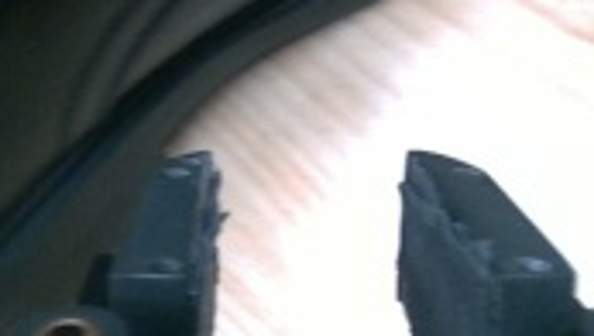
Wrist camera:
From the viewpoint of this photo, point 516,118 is 178mm away.
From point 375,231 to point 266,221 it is 27mm.
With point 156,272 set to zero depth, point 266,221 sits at 107mm.
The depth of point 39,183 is 156mm.
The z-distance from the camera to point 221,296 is 177mm.
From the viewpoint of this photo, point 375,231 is 174mm away.
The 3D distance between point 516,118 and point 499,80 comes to 11mm.
